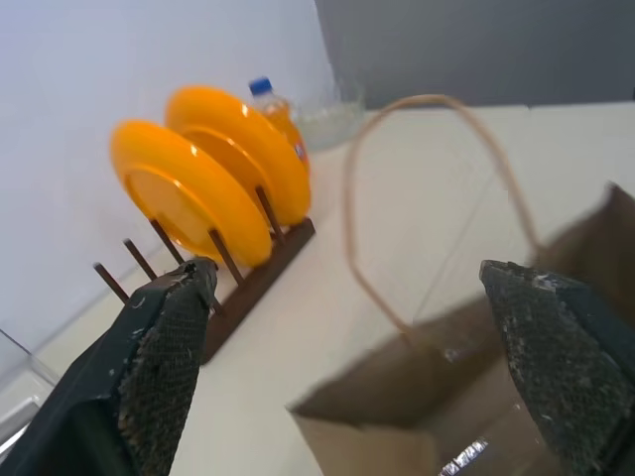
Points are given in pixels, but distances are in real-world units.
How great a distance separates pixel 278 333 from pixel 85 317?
27.0 centimetres

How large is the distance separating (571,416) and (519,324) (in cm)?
2.0

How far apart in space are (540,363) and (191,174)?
0.289 meters

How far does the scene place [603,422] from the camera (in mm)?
62

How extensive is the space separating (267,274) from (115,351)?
349 millimetres

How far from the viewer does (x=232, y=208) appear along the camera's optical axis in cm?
32.9

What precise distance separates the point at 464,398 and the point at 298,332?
15.2cm

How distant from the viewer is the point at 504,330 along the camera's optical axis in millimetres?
90

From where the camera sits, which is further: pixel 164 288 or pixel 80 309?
pixel 80 309

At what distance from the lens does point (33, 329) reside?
1.484ft

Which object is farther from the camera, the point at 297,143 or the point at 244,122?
the point at 297,143

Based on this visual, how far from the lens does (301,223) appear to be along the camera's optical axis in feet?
1.501

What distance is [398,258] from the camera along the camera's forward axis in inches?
15.57

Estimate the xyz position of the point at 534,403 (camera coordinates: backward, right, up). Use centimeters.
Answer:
(-7.9, 4.4, -3.3)

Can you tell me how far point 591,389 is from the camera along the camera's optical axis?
0.064 m

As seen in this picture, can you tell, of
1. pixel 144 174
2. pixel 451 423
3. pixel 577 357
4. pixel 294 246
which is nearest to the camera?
pixel 577 357

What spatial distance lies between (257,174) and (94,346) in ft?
1.084

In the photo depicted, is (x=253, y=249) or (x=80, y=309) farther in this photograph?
(x=80, y=309)

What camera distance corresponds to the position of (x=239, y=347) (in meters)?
0.365

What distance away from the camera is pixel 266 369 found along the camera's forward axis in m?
0.336

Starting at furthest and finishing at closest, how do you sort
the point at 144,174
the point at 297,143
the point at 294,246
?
the point at 297,143 → the point at 294,246 → the point at 144,174

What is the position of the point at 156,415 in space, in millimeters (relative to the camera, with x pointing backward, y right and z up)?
(-67, -28, -30)

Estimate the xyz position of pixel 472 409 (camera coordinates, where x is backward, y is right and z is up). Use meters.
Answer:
(-0.258, 0.103, -0.112)
